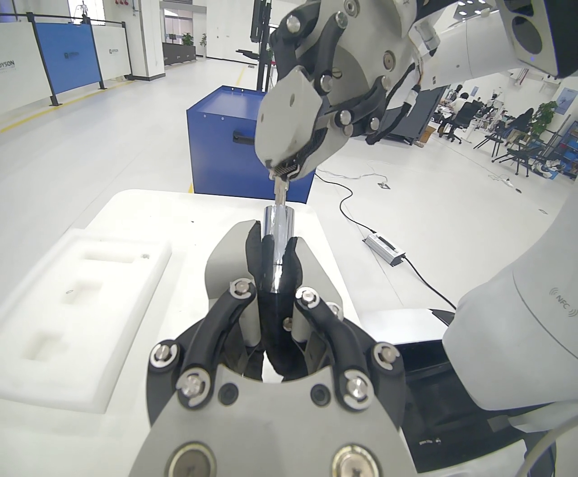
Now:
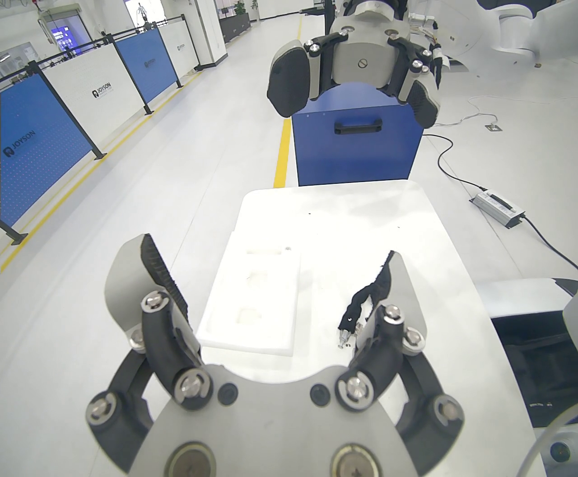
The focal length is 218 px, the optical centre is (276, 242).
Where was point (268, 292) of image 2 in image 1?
[91, 313]
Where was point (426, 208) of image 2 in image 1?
[317, 230]
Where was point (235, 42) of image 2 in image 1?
[177, 67]
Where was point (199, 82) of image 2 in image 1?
[126, 90]
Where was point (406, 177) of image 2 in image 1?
[304, 202]
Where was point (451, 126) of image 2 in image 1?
[352, 180]
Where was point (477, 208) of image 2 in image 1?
[368, 247]
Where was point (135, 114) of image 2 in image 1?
[38, 101]
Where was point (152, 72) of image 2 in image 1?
[72, 64]
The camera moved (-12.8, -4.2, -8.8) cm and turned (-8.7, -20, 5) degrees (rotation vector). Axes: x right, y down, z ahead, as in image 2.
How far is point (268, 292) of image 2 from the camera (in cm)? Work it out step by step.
Same point in image 1: (91, 313)
Lens distortion: too large to triangulate
Depth by eye ≈ 49.0 cm
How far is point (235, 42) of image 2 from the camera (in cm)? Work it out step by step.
Same point in image 1: (177, 67)
Lens distortion: too large to triangulate
Depth by eye ≈ 604.2 cm
